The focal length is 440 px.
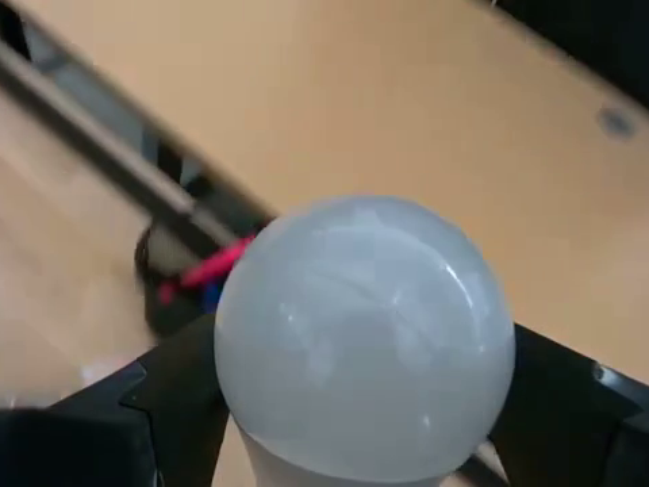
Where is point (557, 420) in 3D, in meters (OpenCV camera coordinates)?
(0.038, 0.029, 0.071)

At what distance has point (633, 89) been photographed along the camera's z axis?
85.4cm

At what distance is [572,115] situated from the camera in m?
0.818

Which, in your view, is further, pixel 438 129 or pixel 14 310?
pixel 438 129

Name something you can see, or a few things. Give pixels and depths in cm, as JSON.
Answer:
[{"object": "frosted white lightbulb", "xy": [364, 356], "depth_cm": 7.0}]

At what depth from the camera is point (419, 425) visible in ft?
0.232

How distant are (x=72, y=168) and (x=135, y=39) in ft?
0.721

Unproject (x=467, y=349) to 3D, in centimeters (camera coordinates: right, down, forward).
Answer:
(2.3, 1.8, 7.2)

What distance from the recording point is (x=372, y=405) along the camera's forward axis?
70mm

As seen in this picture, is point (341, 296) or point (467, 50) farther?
point (467, 50)

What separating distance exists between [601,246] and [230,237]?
20.55 inches

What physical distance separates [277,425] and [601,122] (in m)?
0.971

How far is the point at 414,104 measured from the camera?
67.6cm

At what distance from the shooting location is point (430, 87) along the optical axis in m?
0.717

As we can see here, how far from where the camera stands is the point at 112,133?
1.573 feet

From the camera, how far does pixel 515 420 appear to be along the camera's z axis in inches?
3.26

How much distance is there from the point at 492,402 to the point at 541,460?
12 mm
